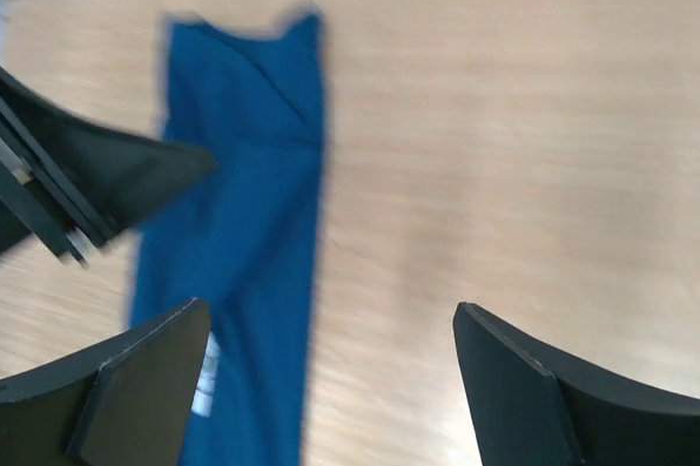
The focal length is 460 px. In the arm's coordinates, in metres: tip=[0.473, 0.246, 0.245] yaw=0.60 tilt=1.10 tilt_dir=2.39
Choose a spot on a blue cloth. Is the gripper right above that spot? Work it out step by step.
Blue cloth: pixel (231, 245)
Going straight down, the gripper lands at: (446, 329)
Offset right in the picture: about -0.175 m
Offset up in the picture: about 0.072 m
Picture right, in the arm's axes = (cos(yaw), sin(yaw)) = (cos(0.60), sin(0.60)) = (0.825, 0.565)
Picture up, in the arm's axes = (-sin(yaw), cos(yaw)) = (-0.565, 0.825)
Move = offset right * picture right + offset up * picture up = -0.175 * (0.825, 0.565) + 0.072 * (-0.565, 0.825) = (-0.185, -0.039) m
New position = tip + move = (0.473, 0.246) + (-0.185, -0.039) = (0.288, 0.207) m
Distance to move = sqrt((-0.185)^2 + (-0.039)^2) = 0.189 m
Lined up (within 0.02 m)? 0.189 >= 0.02, so no
